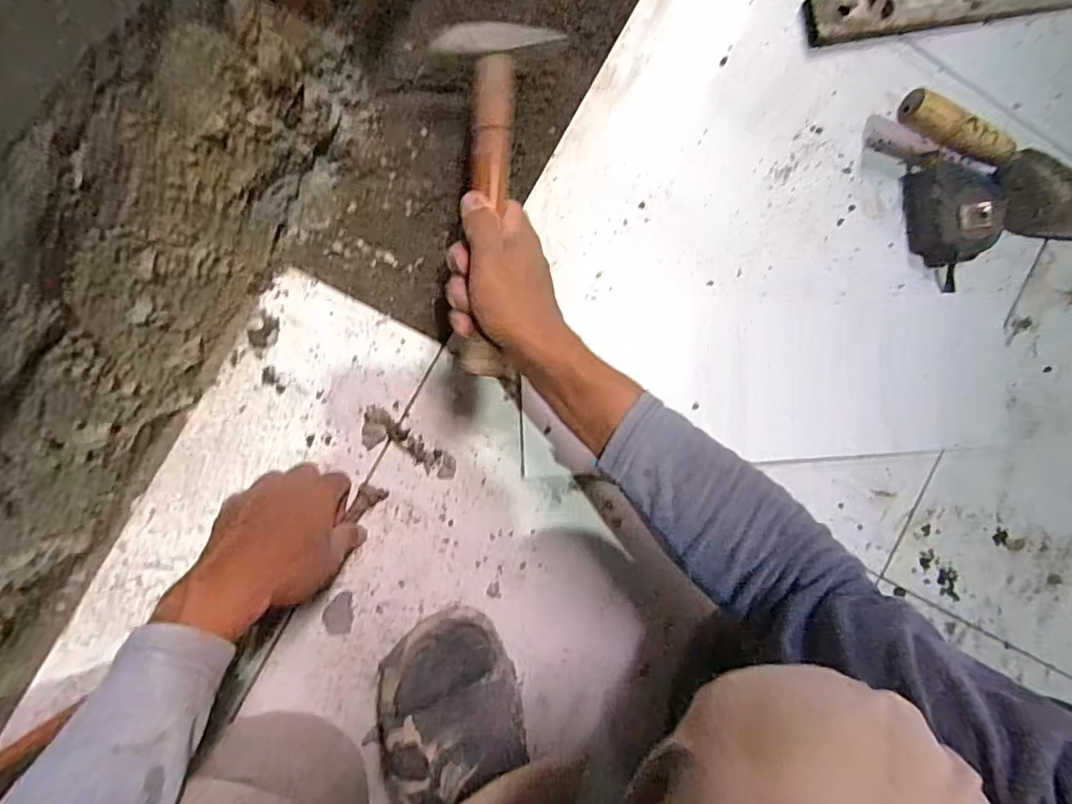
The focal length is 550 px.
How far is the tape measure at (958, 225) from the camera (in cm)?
55.0
